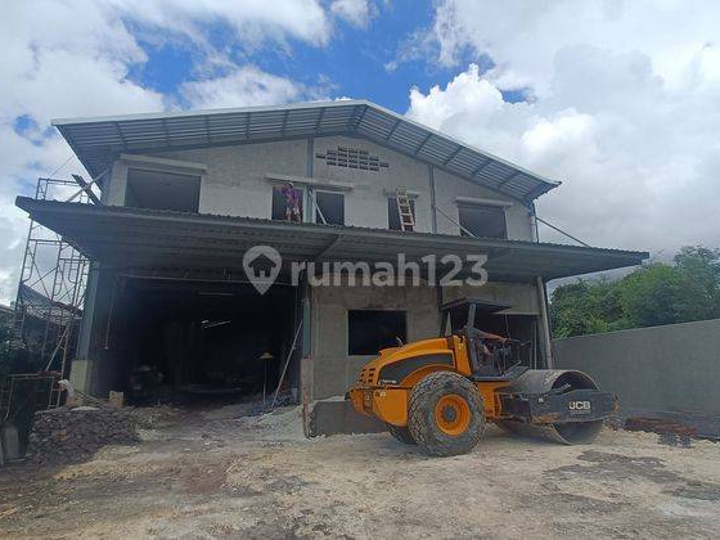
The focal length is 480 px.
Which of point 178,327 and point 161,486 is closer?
point 161,486

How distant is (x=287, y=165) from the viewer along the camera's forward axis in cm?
1456

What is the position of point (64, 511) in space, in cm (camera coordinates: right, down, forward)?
(-340, 278, 556)

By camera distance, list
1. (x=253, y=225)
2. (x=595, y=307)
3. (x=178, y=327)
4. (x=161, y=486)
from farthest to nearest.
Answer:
(x=595, y=307)
(x=178, y=327)
(x=253, y=225)
(x=161, y=486)

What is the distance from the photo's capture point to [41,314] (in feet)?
48.4

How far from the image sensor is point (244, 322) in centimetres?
2612

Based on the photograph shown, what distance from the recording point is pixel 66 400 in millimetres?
11003

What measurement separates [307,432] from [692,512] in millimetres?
6944

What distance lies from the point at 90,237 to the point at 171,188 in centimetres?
470

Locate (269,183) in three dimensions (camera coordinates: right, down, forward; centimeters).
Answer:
(-270, -258, 1427)

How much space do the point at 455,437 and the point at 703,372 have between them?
637cm

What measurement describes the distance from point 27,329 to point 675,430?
17.6 meters

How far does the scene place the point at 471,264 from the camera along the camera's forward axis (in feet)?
42.6

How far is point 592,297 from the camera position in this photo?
30.7 metres

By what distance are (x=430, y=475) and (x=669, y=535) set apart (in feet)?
9.28

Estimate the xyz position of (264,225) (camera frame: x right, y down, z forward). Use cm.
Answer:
(-194, -90, 972)

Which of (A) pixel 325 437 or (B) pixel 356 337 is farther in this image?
(B) pixel 356 337

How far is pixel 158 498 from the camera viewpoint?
5.89 metres

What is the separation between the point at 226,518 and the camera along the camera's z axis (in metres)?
4.94

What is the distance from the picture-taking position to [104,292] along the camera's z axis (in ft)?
40.9

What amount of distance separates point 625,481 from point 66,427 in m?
9.44

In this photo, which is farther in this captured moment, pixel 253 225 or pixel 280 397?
pixel 280 397

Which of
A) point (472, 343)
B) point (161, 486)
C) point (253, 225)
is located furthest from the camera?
point (253, 225)
